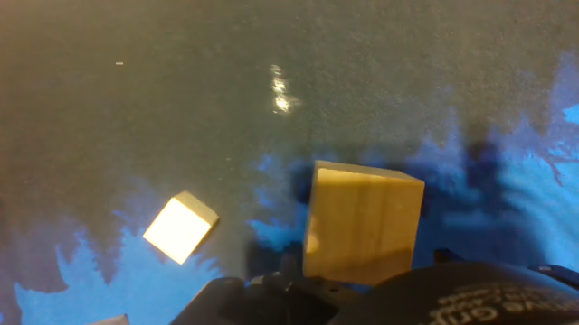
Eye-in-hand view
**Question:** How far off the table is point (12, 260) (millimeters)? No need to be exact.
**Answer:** Its height is 0 mm.

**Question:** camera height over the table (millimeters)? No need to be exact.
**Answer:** The camera is at 273 mm.

